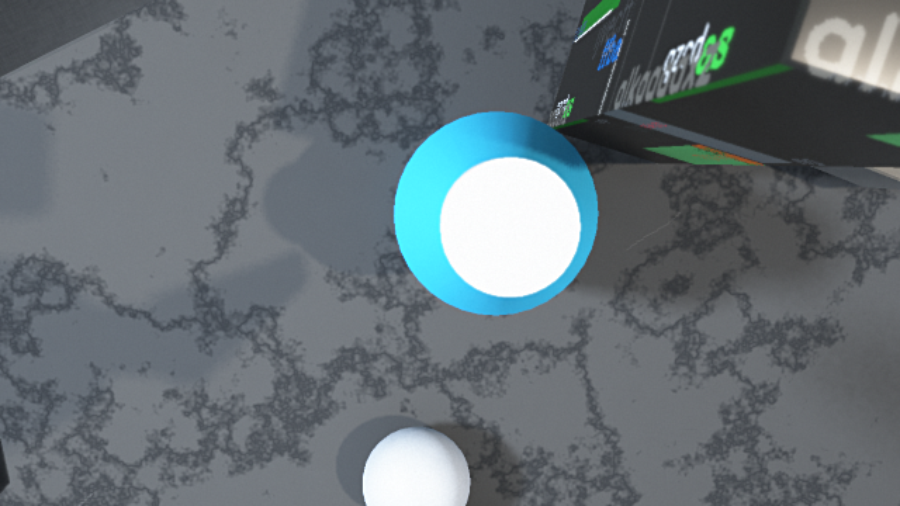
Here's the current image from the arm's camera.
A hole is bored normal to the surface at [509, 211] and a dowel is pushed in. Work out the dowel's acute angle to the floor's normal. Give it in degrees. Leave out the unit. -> 0
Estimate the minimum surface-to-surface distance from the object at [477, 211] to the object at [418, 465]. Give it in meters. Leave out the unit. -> 0.06
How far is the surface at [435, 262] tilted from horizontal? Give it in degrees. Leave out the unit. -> 61
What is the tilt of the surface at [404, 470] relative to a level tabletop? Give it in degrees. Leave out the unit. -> 37
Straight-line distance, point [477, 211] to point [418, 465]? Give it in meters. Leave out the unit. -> 0.13
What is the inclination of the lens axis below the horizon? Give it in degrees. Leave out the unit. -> 83
